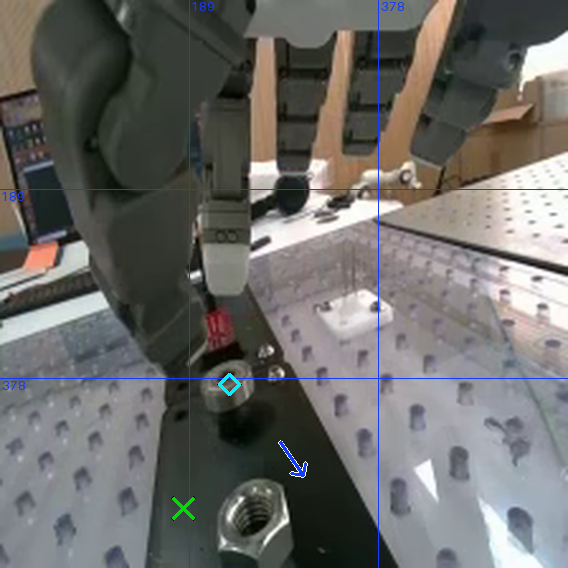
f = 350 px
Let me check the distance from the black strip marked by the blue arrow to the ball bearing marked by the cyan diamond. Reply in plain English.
The distance is about 0.046 metres.
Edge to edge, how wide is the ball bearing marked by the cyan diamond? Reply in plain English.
About 0.023 metres across.
